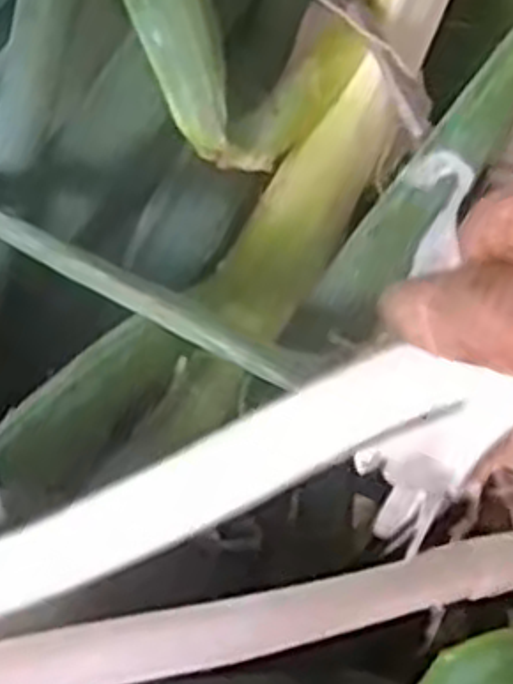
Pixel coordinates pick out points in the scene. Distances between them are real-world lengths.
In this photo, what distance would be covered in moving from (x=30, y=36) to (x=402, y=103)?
14.4 centimetres

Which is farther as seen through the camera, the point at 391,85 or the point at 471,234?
the point at 391,85

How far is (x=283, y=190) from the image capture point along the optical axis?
454mm

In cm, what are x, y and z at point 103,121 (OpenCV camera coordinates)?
(-6.0, -8.6, 45.5)

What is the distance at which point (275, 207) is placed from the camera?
448 millimetres

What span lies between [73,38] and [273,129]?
8.5 centimetres

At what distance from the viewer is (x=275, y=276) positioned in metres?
0.44

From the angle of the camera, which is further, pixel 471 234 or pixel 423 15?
pixel 423 15

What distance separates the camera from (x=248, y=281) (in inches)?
17.13

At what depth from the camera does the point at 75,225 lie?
462 mm

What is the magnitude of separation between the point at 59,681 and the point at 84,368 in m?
0.12

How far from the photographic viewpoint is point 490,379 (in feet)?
1.02

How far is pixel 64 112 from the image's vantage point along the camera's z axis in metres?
0.45

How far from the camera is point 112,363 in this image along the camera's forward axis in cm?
39.8

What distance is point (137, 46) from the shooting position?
46.0 cm

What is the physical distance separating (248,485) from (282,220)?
0.493ft

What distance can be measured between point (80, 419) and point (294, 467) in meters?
0.10

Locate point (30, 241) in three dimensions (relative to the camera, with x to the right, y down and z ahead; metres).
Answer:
(-0.080, -0.036, 0.411)

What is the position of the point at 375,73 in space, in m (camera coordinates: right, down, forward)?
(0.046, -0.105, 0.468)
